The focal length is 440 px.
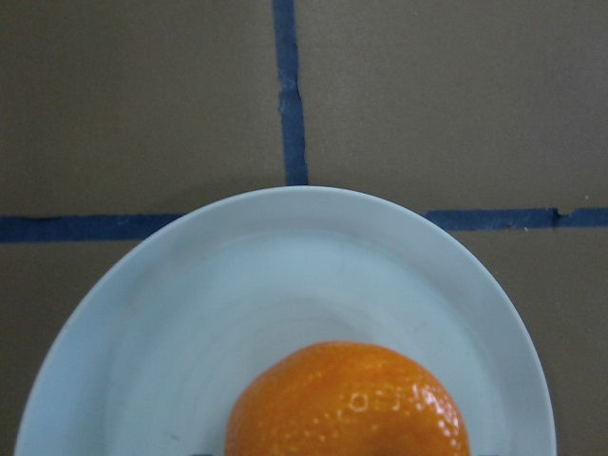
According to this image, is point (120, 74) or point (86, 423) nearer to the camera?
point (86, 423)

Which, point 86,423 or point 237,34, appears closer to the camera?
point 86,423

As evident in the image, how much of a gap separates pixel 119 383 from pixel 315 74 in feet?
0.479

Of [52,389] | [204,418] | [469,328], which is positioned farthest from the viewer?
[469,328]

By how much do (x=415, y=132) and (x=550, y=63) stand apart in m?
0.088

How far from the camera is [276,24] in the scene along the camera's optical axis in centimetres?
19.3

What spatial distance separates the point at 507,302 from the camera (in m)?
0.176

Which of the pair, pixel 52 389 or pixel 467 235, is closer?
pixel 52 389

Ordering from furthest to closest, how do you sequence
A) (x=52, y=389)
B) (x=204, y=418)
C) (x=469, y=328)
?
(x=469, y=328), (x=204, y=418), (x=52, y=389)

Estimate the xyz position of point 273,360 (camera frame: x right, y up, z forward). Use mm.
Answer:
(-12, -52, 170)

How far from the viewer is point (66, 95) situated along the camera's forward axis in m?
0.169

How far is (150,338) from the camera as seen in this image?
15.9cm

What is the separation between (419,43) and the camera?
0.208m

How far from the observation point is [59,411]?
141mm

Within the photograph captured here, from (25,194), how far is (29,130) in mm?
24

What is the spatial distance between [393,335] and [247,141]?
100mm

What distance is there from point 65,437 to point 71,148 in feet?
0.334

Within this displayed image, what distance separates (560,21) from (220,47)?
0.581 feet

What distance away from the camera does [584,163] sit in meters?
0.218

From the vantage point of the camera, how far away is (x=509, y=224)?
204mm

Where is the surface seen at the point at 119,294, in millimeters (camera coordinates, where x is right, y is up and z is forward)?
(-63, -23, 150)

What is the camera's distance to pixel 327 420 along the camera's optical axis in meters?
0.135

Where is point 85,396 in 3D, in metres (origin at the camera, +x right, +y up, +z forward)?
(-0.074, -0.057, 0.147)
